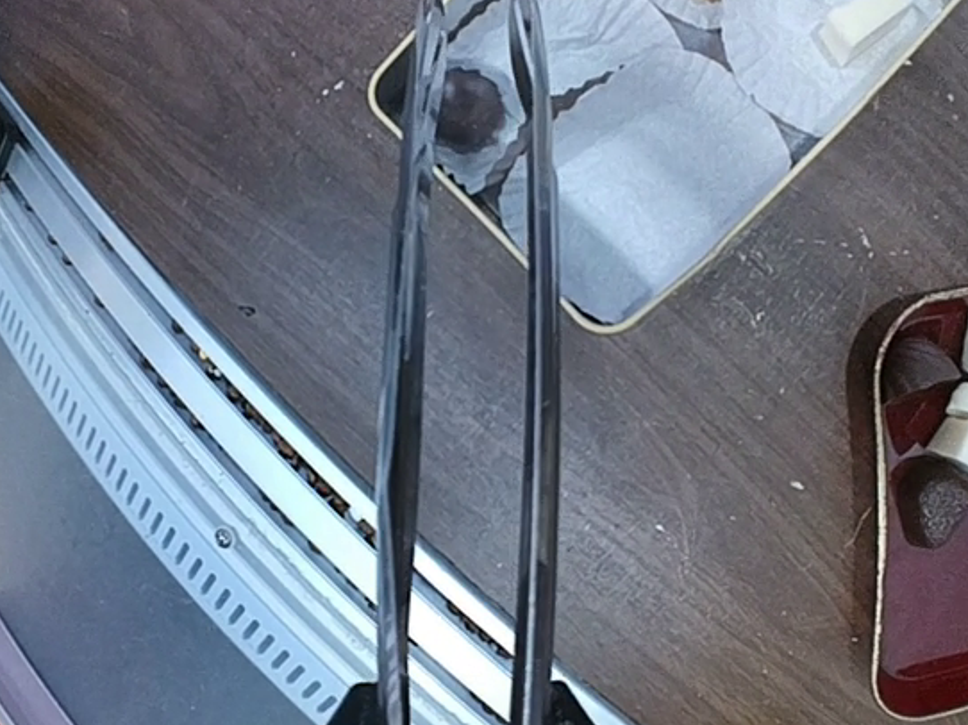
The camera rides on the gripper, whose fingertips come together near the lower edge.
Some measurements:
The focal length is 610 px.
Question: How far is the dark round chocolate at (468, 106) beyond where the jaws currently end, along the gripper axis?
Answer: Around 156 mm forward.

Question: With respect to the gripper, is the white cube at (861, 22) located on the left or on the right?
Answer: I'm going with right.

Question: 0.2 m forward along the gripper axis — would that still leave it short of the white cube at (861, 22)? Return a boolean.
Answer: False

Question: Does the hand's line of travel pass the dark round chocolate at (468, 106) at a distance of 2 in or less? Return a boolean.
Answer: False

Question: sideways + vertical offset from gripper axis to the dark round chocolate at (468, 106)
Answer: Go 4 mm right and 96 mm up.

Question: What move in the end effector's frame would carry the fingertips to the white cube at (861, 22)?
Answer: Move 137 mm right, 140 mm up and 121 mm forward.

